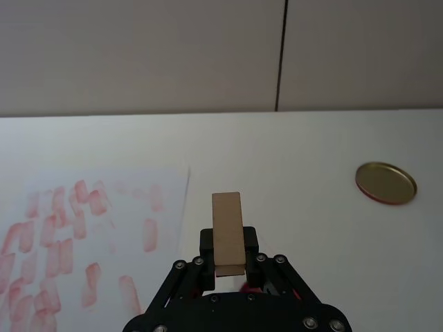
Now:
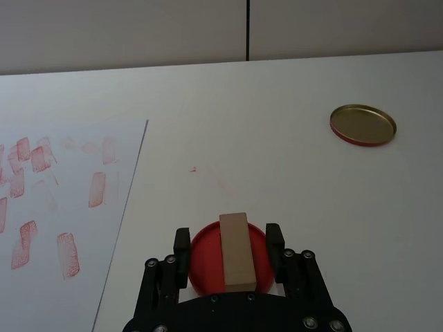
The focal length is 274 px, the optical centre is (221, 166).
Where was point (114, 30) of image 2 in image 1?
[159, 82]
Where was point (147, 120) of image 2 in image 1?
[190, 168]
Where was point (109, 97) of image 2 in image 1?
[153, 143]
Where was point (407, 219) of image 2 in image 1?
[427, 279]
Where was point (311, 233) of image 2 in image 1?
[341, 287]
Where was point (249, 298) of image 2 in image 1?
on the gripper
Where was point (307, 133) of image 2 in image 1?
[335, 189]
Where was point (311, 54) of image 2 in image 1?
[336, 106]
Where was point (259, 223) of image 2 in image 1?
hidden
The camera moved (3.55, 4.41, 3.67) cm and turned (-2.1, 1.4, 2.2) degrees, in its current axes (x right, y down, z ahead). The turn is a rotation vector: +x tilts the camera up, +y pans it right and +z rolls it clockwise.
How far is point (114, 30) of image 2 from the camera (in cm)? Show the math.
In image 1: (159, 82)
Lens distortion: small
Without the rotation = (159, 82) rotated by (2.1, -1.4, -2.2) degrees = (148, 73)
Disparity in y = 73 - 30 = 43 px
Pixels from centre = 73 - 166 = -93 px
Depth = (focal length * move down - pixels from centre * move ahead) / disparity = (274 * 4.41 - (-93) * 3.67) / 43 = (1208.34 - (-341.31)) / 43 = 1549.65 / 43 = 36.0 cm
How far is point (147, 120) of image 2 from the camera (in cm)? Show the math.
In image 1: (190, 168)
Lens distortion: small
Without the rotation = (190, 168) rotated by (2.1, -1.4, -2.2) degrees = (183, 159)
Disparity in y = 159 - 120 = 39 px
Pixels from centre = 159 - 166 = -7 px
Depth = (focal length * move down - pixels from centre * move ahead) / disparity = (274 * 4.41 - (-7) * 3.67) / 39 = (1208.34 - (-25.69)) / 39 = 1234.03 / 39 = 31.6 cm
